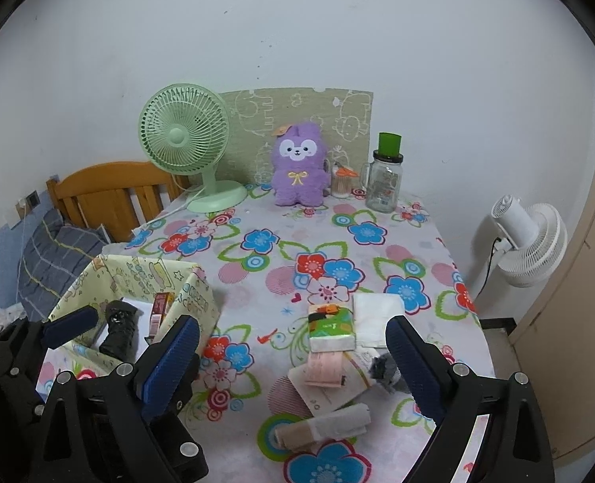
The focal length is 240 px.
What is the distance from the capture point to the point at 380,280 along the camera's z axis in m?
0.379

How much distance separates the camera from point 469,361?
0.242 meters

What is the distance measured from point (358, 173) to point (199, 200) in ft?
1.452

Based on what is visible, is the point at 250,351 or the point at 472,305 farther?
the point at 472,305

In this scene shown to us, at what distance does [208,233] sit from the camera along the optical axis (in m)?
0.503

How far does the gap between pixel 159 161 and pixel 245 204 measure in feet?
0.805

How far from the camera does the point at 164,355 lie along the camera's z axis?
7.3 cm

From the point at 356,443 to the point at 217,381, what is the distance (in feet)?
0.568

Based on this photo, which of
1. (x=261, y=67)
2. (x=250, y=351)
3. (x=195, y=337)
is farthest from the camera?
(x=261, y=67)

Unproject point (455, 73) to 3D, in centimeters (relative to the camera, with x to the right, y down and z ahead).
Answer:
(43.1, -46.2, 43.8)

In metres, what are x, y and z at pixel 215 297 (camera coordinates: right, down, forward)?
(-0.126, 0.086, 0.354)

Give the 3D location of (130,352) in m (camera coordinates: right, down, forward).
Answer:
(-0.228, 0.149, 0.251)

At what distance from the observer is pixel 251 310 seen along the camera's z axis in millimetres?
335

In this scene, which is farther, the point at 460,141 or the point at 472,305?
the point at 460,141

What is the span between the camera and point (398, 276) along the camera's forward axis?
384 millimetres

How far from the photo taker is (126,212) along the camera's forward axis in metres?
0.807

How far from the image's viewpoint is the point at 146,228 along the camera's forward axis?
0.529 metres

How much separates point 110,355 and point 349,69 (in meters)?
0.745

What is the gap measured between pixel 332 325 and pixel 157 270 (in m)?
0.230

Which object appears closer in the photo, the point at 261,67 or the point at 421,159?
the point at 261,67

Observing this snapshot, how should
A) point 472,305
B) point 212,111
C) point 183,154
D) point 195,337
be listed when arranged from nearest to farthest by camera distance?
1. point 195,337
2. point 472,305
3. point 212,111
4. point 183,154

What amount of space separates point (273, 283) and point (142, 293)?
20.7 centimetres

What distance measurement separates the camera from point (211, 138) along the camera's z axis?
45.3 cm
